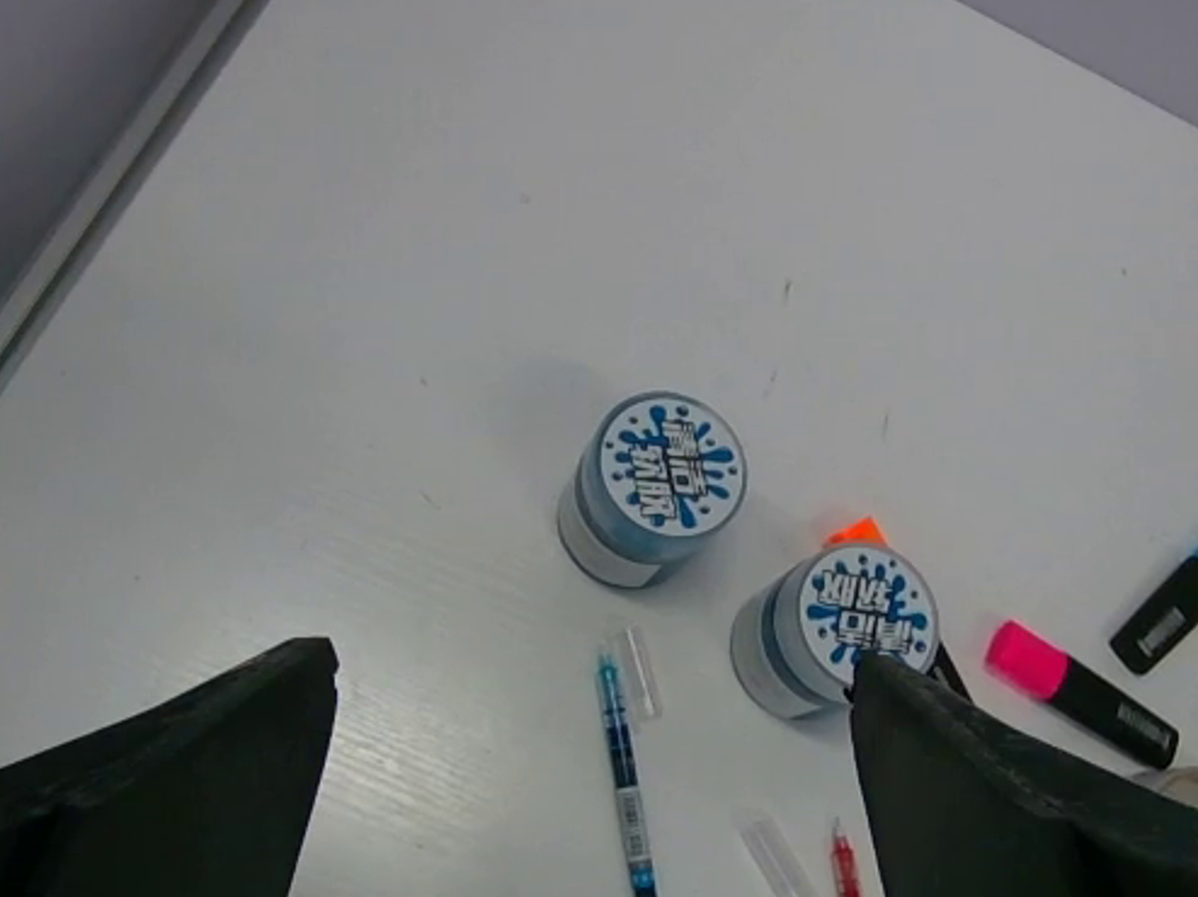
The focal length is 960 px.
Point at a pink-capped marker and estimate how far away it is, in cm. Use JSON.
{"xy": [1022, 660], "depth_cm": 45.0}
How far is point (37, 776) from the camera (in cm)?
9.0
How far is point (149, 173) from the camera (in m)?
0.428
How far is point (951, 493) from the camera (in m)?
0.486
